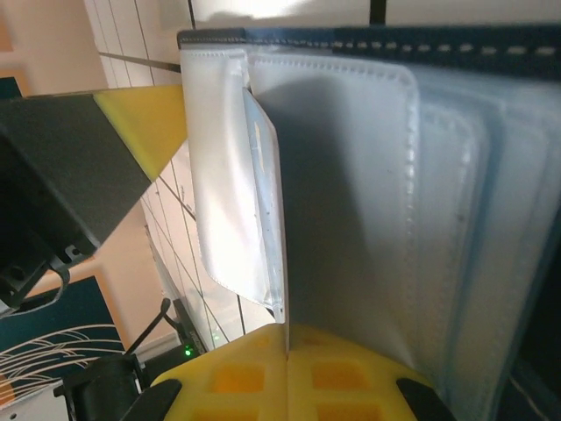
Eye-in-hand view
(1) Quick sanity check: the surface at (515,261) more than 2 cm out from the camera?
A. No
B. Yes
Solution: B. Yes
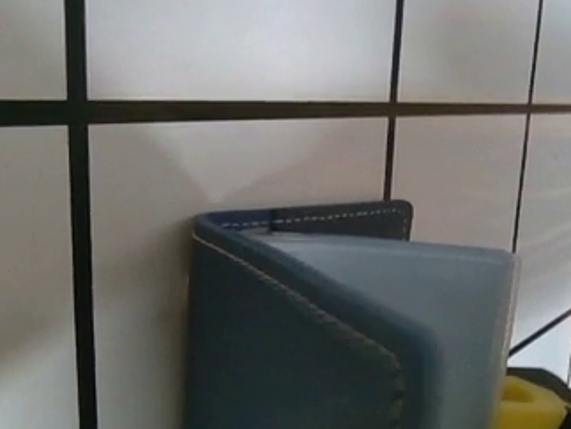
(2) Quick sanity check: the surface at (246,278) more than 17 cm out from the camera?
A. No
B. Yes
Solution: A. No
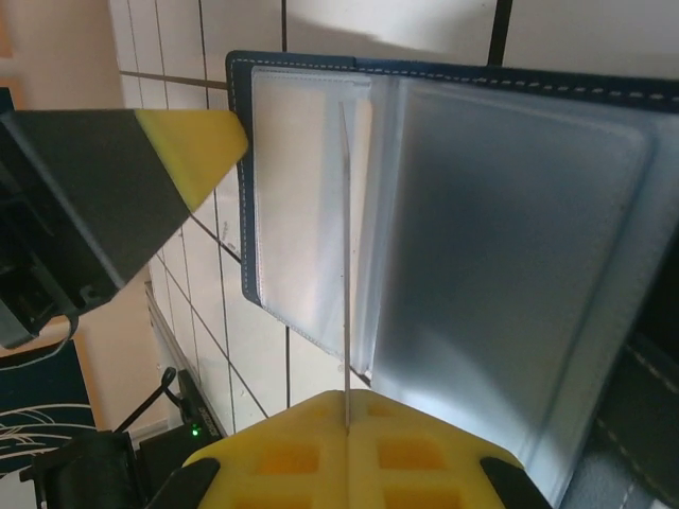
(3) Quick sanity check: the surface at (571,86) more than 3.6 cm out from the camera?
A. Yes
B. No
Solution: A. Yes
